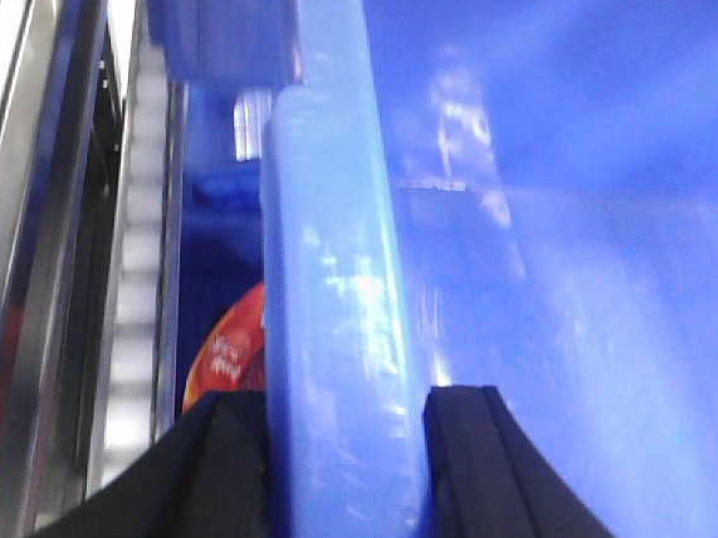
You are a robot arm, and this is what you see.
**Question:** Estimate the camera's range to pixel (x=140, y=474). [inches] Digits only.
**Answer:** 3.2

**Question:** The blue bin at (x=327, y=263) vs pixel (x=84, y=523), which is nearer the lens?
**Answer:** pixel (x=84, y=523)

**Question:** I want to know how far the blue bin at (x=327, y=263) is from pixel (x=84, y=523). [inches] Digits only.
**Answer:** 2.0

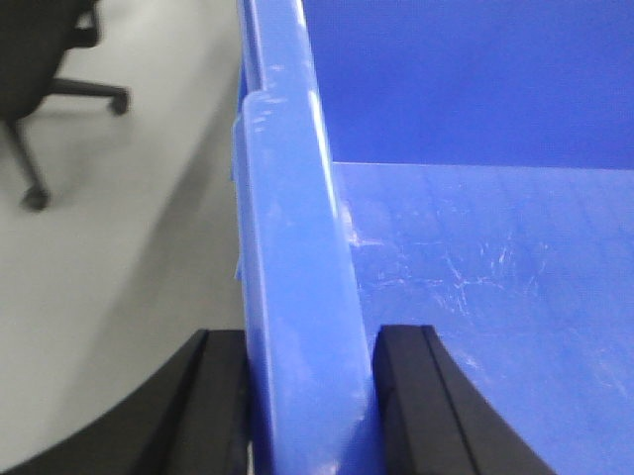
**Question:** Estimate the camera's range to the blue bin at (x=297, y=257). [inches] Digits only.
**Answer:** 4.3

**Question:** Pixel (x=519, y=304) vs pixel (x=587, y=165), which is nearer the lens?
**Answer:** pixel (x=519, y=304)

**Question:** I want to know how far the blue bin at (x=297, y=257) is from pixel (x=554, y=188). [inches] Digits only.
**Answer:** 12.1

